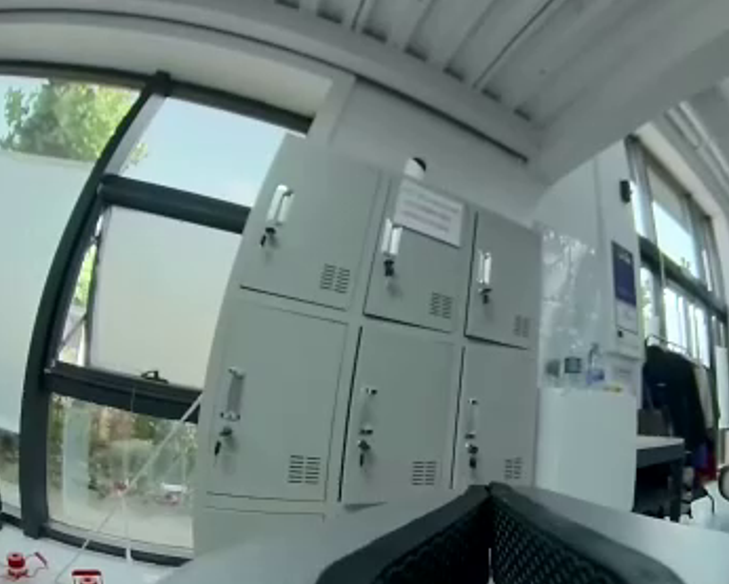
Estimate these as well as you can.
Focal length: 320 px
Query: depth from camera for the lockers at <373, 361>
Use inches. Leave out the unit.
Result: 30.5
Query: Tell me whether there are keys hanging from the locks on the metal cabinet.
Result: Yes, keys are hanging from the locks.
Query: Quick sanity check: the surface at <485, 479> more than 60 inches out from the camera? (yes/no)
Result: No
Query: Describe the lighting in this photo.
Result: Bright daylight from the windows
Query: Determine whether the surface at <690, 237> is positioned farther from the camera than the surface at <624, 473>. (yes/no)
Result: Yes
Query: How far away does the surface at <692, 544> sit from the point where this was shot? Use inches. Leave out the unit.
Result: 1.3
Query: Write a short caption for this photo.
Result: Grey metal lockers beside large windows
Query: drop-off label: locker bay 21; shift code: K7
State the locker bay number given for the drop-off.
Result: Locker bay 21
